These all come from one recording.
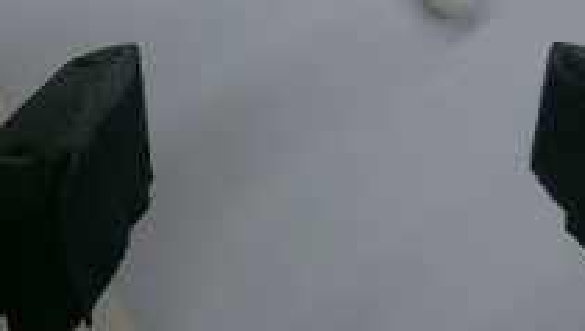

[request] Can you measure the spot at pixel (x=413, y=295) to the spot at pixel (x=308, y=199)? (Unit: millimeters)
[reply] I get 55 millimetres.
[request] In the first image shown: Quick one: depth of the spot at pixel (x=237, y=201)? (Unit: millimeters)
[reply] About 238 millimetres from the camera.
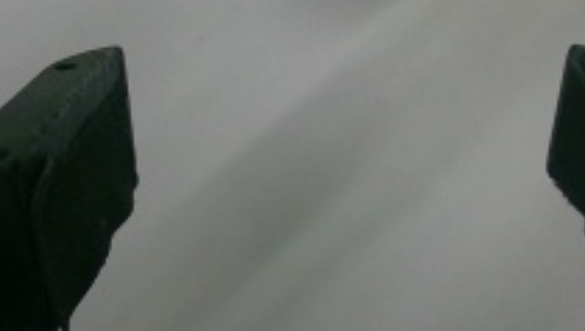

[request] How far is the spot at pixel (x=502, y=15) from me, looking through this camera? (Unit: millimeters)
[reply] The depth is 164 millimetres.
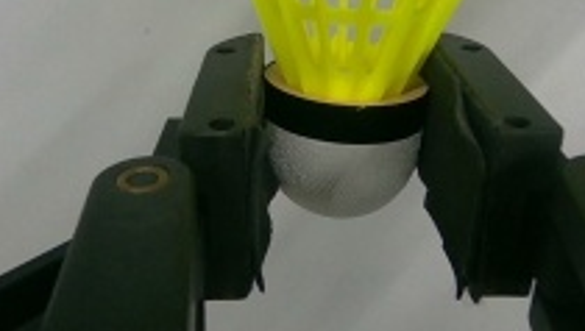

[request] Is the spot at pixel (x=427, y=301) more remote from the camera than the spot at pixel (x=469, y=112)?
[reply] Yes
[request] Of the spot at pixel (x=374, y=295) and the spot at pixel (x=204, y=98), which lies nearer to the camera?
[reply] The spot at pixel (x=204, y=98) sits closer.
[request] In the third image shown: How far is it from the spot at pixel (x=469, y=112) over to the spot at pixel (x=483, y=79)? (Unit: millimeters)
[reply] 9 millimetres or so.
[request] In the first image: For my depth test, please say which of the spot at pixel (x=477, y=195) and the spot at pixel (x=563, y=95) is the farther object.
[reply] Farther: the spot at pixel (x=477, y=195)
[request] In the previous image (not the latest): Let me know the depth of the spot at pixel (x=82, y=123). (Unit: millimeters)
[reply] Maybe 85 millimetres.
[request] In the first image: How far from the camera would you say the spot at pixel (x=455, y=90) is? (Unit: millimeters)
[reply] I'd say 252 millimetres.
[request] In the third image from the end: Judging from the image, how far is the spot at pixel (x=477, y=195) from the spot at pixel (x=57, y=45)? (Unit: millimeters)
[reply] Approximately 180 millimetres.
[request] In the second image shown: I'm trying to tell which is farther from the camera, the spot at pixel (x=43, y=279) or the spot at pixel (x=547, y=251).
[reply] The spot at pixel (x=547, y=251) sits farther back.
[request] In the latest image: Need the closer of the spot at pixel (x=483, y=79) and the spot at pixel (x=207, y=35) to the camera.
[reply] Should be the spot at pixel (x=483, y=79).
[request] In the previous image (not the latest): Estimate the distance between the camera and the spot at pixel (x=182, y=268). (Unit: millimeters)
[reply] Roughly 155 millimetres.
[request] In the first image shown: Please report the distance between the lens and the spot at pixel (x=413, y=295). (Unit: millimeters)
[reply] About 238 millimetres from the camera.
